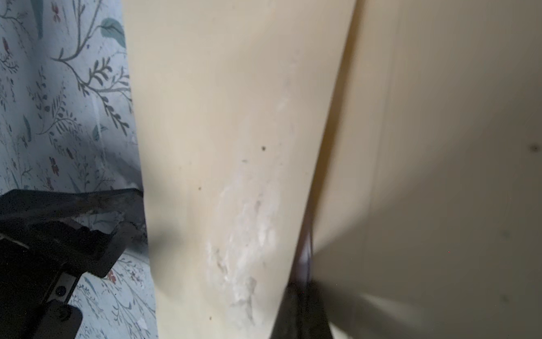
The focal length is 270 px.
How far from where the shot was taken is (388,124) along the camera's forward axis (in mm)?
60

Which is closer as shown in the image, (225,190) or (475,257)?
(475,257)

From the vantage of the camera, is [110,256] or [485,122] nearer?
[485,122]

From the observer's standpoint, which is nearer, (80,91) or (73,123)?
(80,91)

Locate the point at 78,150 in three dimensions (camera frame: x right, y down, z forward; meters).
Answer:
(-0.129, -0.013, 0.203)

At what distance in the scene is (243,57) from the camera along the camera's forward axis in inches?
3.15

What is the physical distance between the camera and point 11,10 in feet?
0.661

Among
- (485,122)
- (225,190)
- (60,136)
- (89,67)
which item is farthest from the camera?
(60,136)

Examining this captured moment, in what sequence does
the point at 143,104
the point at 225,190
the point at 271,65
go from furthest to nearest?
1. the point at 143,104
2. the point at 225,190
3. the point at 271,65

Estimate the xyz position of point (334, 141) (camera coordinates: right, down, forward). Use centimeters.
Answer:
(1.7, -0.7, 7.0)

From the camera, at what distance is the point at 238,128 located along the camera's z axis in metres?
0.089

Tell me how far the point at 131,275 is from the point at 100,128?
0.099 meters

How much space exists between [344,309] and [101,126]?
0.512 ft

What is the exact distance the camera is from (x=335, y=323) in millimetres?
89

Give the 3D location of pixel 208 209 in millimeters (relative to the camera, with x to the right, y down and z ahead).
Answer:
(-23, 14, 112)

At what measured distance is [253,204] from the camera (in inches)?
3.72

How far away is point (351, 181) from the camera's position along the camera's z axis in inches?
2.77

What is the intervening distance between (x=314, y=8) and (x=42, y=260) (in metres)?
0.195

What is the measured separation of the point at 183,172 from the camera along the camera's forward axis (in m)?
0.117

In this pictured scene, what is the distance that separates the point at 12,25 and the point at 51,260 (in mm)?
161

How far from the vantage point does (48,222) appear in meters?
0.165

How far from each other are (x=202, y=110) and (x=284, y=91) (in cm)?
3.6

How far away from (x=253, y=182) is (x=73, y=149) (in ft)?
0.574
